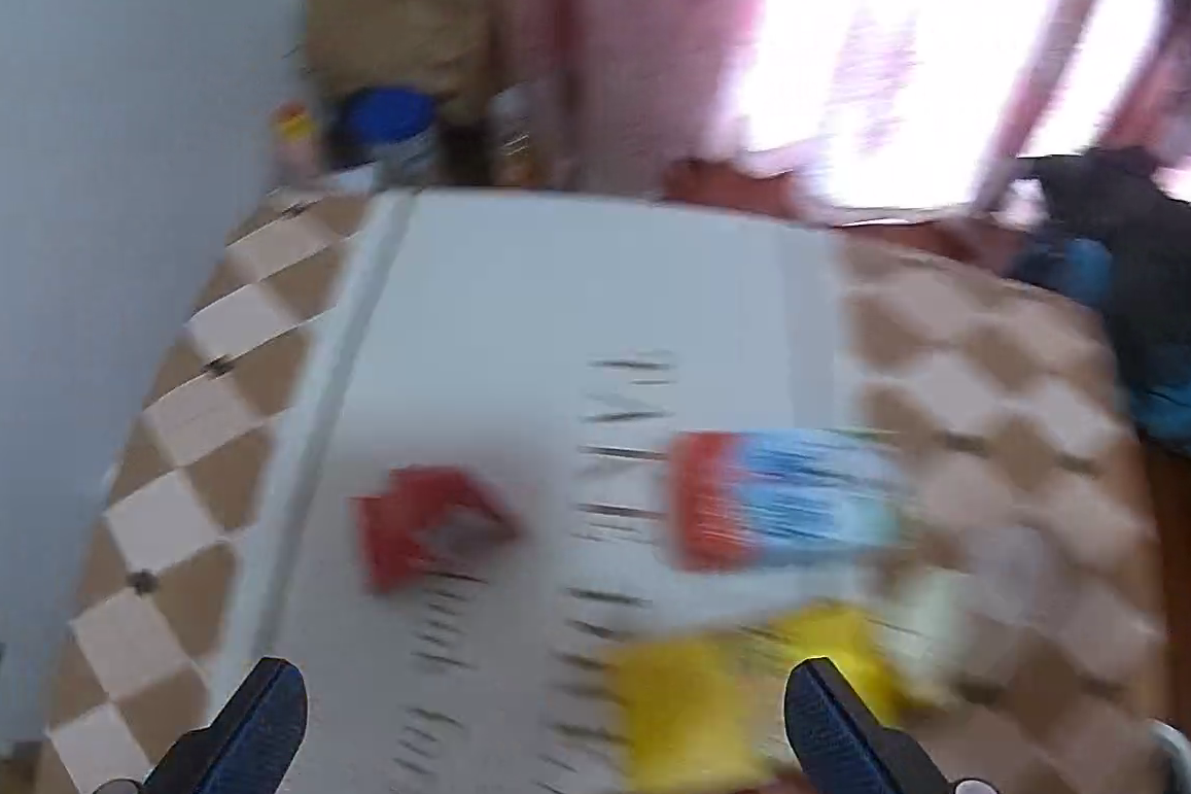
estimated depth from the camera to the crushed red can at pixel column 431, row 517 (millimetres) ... 276
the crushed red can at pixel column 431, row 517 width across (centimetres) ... 6.2
